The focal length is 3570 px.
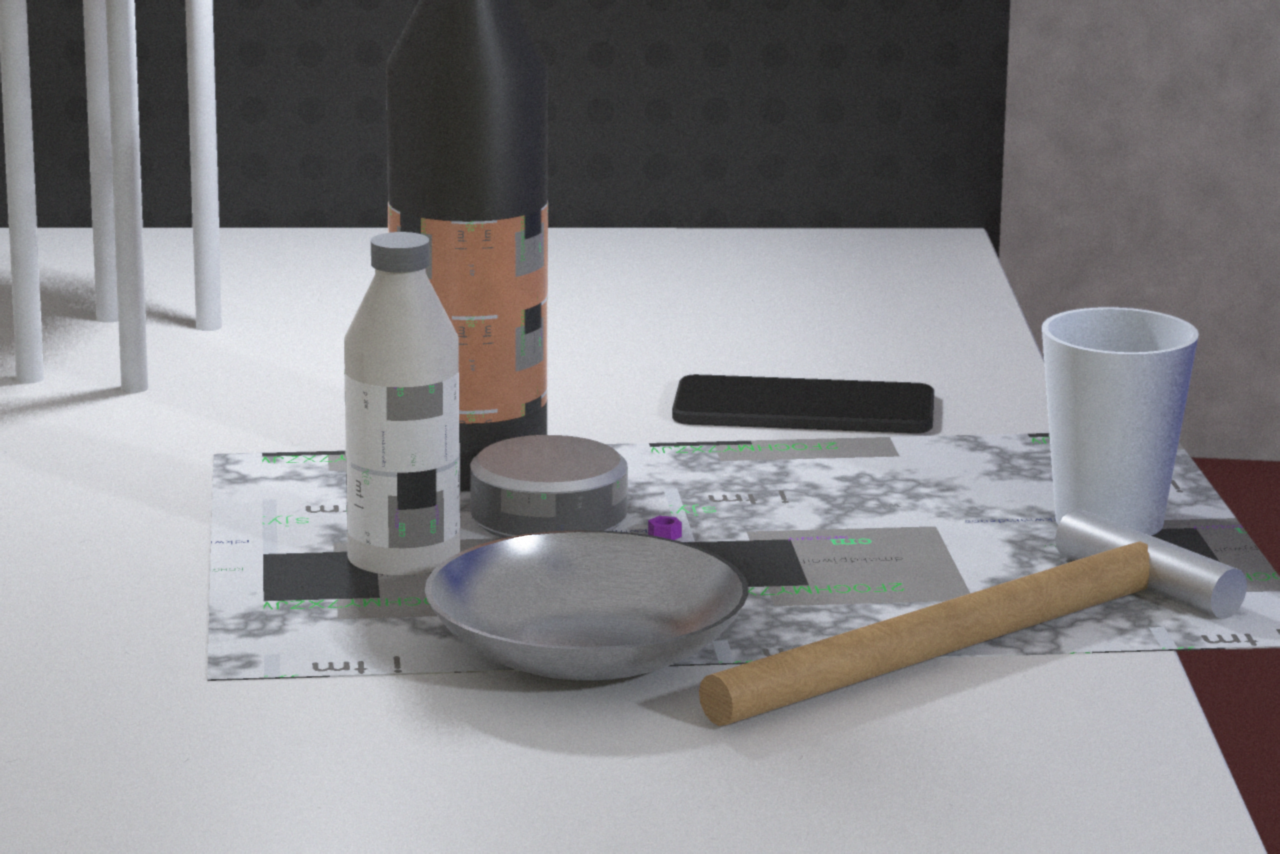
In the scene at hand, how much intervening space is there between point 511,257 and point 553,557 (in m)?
0.203

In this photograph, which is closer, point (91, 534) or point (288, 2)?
point (91, 534)

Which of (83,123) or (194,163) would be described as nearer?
(194,163)

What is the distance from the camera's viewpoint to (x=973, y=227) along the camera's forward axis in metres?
2.498

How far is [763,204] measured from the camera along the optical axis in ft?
8.162

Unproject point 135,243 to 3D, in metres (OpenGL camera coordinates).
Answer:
(-0.298, 0.108, -2.109)

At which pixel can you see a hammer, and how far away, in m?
(982, 616), 1.760 m

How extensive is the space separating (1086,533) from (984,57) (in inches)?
26.36

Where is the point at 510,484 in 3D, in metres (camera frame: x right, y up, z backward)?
(-0.069, -0.031, -1.894)

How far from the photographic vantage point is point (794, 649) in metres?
1.701

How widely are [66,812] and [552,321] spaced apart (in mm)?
764

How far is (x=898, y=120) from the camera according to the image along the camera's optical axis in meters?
2.471

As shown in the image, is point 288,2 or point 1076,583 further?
point 288,2

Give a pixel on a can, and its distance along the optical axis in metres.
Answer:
[548, 486], 1.890 metres

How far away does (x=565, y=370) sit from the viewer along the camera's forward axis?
218.7 centimetres

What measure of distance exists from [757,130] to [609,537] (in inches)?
27.77

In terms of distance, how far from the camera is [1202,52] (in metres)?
4.529

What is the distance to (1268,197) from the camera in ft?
15.028

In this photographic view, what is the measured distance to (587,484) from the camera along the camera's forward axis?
189.5cm
